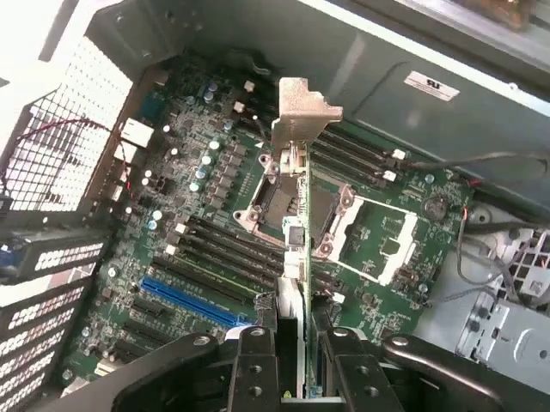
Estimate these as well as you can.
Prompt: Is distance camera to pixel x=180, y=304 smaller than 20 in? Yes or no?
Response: yes

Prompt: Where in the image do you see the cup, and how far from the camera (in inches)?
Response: cup not visible

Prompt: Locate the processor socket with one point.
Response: x=320, y=211

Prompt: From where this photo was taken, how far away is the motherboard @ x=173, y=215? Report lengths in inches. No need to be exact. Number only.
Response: 12

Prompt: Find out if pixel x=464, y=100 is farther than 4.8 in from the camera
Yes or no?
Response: yes

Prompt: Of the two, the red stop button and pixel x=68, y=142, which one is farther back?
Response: not found

